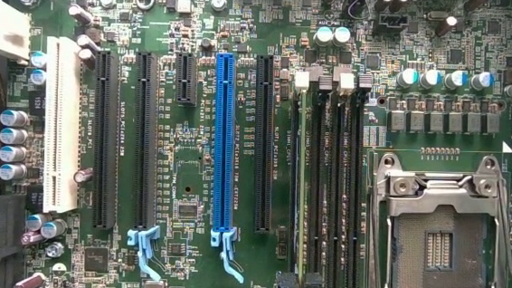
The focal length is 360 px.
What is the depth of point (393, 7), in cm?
18.8
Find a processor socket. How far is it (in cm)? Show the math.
Position in the image: (443, 248)
Opposite edges: (370, 248), (511, 250)
Span in pixels = sqrt((511 - 370)^2 + (250 - 248)^2) = 141 px
Actual span ≈ 7.7 cm
Depth = focal length * actual span / span in pixels = 360 * 7.7 / 141 = 19.7 cm
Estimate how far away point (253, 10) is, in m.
0.191
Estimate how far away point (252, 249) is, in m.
0.191
